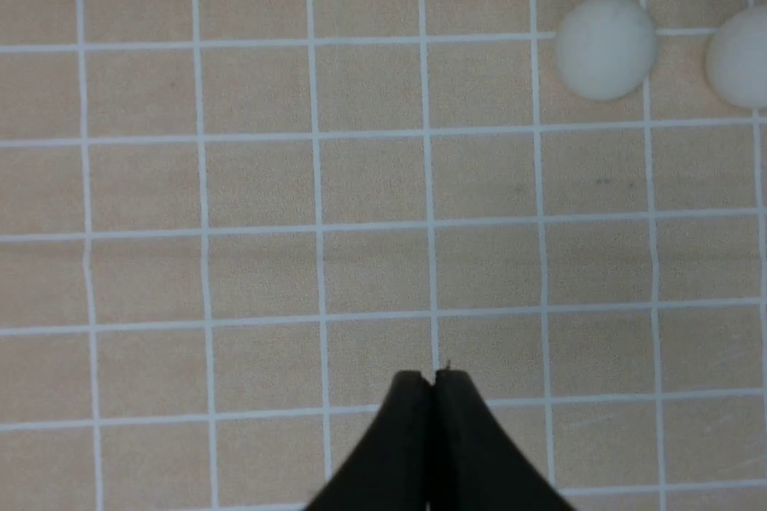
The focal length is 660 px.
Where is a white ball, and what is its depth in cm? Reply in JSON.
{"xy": [606, 36], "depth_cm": 24.8}
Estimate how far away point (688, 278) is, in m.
0.286
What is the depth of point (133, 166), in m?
0.276
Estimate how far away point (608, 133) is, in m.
0.284
